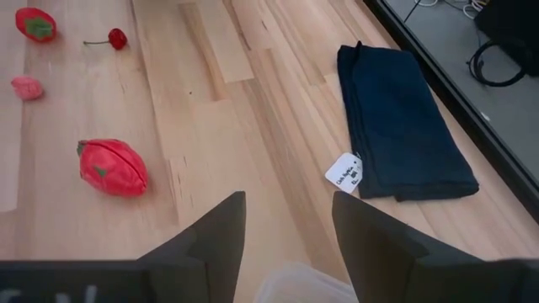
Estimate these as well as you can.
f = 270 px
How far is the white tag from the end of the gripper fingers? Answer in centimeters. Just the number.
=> 21.9
